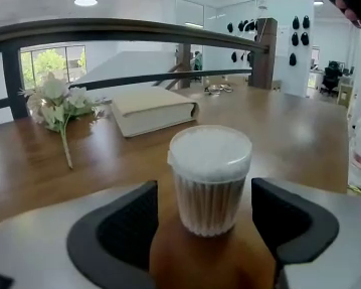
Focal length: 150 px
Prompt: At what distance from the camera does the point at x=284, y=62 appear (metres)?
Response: approximately 2.275 metres

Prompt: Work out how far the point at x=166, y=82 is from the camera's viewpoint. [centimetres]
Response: approximately 211.4 centimetres

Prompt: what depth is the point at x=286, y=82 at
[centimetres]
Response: approximately 243.4 centimetres

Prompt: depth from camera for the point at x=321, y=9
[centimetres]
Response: approximately 223.0 centimetres

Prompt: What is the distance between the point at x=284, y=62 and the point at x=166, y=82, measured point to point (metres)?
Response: approximately 2.386 metres

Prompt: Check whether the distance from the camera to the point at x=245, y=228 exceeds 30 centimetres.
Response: nope

